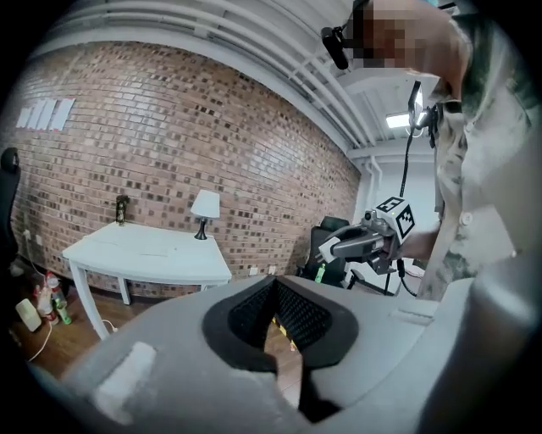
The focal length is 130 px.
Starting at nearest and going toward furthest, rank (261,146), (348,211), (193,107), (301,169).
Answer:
(193,107)
(261,146)
(301,169)
(348,211)

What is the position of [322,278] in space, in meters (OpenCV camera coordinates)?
(0.541, 0.672, 1.229)

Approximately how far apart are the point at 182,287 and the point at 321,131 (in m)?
2.424

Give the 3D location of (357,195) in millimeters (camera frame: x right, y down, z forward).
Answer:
(1885, -440, 2463)

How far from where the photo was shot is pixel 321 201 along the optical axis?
1.730 meters

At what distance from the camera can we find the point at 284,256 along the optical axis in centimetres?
150.5

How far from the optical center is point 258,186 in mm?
1176

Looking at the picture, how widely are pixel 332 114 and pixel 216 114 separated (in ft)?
4.709

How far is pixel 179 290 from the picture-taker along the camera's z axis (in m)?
0.872

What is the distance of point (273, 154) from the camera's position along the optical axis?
1.205 metres

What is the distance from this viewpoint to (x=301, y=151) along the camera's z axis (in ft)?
4.585

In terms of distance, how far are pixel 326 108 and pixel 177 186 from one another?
1.862m

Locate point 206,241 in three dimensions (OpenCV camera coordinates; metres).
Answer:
(-0.469, 0.185, 0.852)

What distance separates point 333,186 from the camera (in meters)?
1.860

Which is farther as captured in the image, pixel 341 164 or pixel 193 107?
pixel 341 164

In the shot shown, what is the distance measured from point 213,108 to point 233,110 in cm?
17.1

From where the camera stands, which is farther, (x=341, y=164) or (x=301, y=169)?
(x=341, y=164)

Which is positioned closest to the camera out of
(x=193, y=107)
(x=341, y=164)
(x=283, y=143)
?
(x=193, y=107)

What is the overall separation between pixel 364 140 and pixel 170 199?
276.2 cm

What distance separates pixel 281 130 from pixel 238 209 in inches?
37.30

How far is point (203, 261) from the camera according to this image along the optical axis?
0.573 m

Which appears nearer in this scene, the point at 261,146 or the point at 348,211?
the point at 261,146

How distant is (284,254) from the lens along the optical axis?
1.501 m
